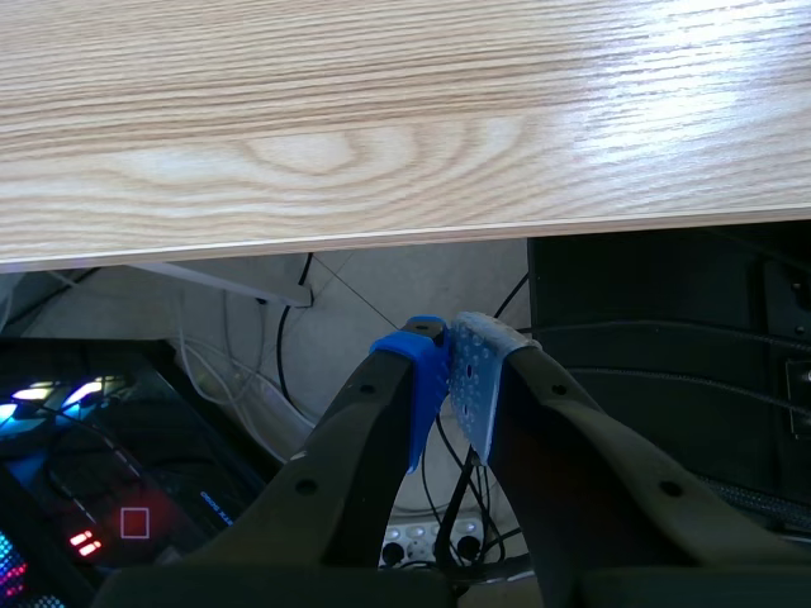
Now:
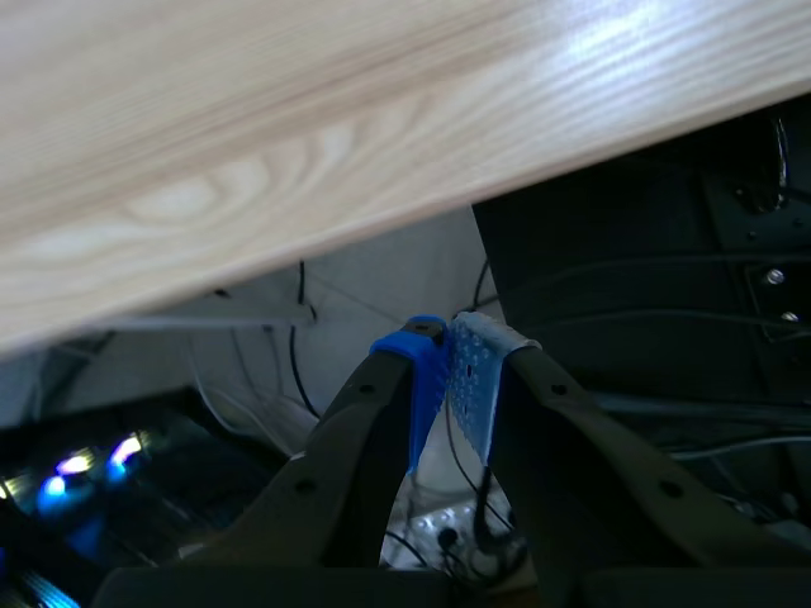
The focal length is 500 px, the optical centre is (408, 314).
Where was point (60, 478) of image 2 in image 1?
[13, 404]
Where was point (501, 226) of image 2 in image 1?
[555, 259]
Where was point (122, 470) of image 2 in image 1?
[77, 410]
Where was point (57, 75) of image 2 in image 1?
out of view
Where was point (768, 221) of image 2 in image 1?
out of view
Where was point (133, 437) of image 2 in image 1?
[97, 379]
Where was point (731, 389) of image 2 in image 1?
[745, 475]
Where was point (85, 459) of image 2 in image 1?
[45, 391]
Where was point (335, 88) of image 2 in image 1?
[509, 73]
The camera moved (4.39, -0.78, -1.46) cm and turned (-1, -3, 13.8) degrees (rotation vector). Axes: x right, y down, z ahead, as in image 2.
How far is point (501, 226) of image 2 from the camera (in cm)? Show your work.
Same point in image 1: (555, 259)
Lens distortion: small
With the camera's turn undone = (555, 259) rotated by (1, 3, -13.8) degrees = (565, 212)
Disparity in x = 565 − 501 = 64 px
Pixels from centre = 565 − 408 = 157 px
Depth = (focal length × move right − pixels from centre × move ahead) / disparity = (500 × 4.39 − 157 × (-1.46)) / 64 = (2195 − (-229.22)) / 64 = 2424.22 / 64 = 37.9 cm
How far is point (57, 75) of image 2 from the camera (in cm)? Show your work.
Same point in image 1: out of view, so can't triangulate
Depth ≈ 18.2 cm
